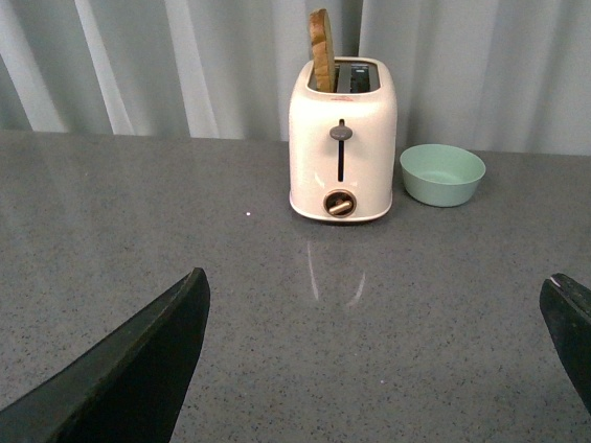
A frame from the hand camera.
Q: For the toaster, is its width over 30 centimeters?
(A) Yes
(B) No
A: B
